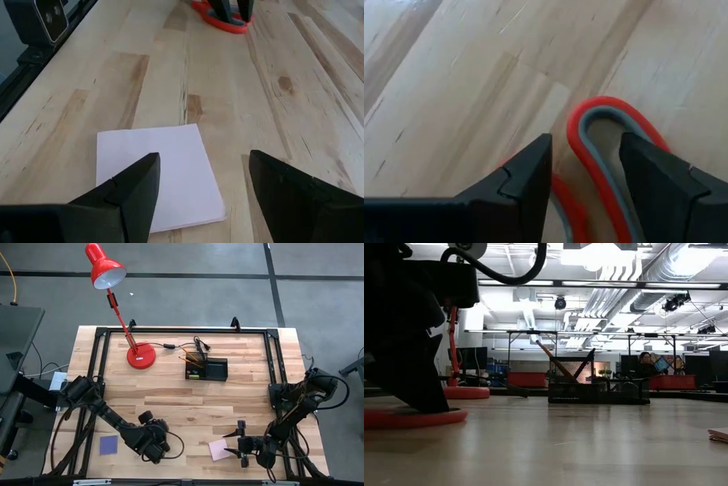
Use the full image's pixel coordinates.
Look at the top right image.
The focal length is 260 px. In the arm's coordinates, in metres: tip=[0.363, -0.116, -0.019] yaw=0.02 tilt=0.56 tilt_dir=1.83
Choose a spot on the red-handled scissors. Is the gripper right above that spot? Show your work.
Red-handled scissors: at (608, 129)
Spot straight below the gripper: (592, 146)
Gap right in the picture ≈ 0.007 m
Gap up in the picture ≈ 0.008 m
Picture right, in the arm's axes = (cos(yaw), sin(yaw)) = (cos(0.02), sin(0.02)) = (1.000, 0.020)
Picture up, in the arm's axes = (-sin(yaw), cos(yaw)) = (-0.020, 1.000)
Move = gap right · picture right + gap up · picture up = 0.007 · (1.000, 0.020) + 0.008 · (-0.020, 1.000) = (0.007, 0.008) m
Target = tip + move = (0.363, -0.116) + (0.007, 0.008) = (0.370, -0.108) m
Distance to move = √(0.007² + 0.008²) = 0.011 m
Lined up (within 0.02 m)? 0.011 < 0.02, so yes
